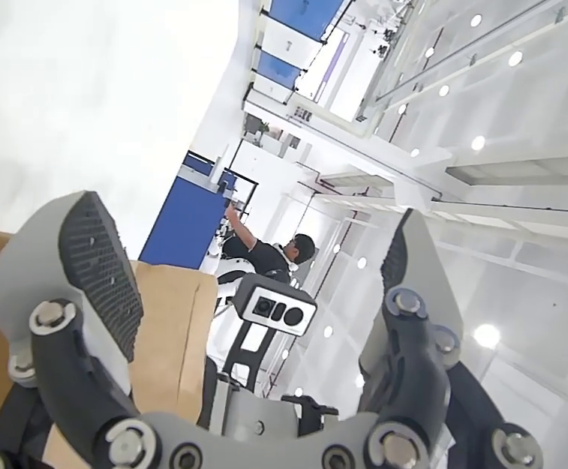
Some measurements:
I want to know how far the spot at pixel x=185, y=233 is from the camera.
=> About 48.1 inches
How much distance separates the camera from the spot at pixel x=181, y=69?
=> About 15.5 inches
Is the spot at pixel x=329, y=141 or the spot at pixel x=123, y=190 the nearer one?
=> The spot at pixel x=123, y=190
What is the true 3D distance from the spot at pixel x=123, y=190 to the spot at pixel x=329, y=141?
=> About 260.6 inches
How much more depth does the spot at pixel x=319, y=75 have than the spot at pixel x=290, y=314?
=> About 260.1 inches
What's the depth of the spot at pixel x=429, y=338 in this frame?
=> About 3.4 inches
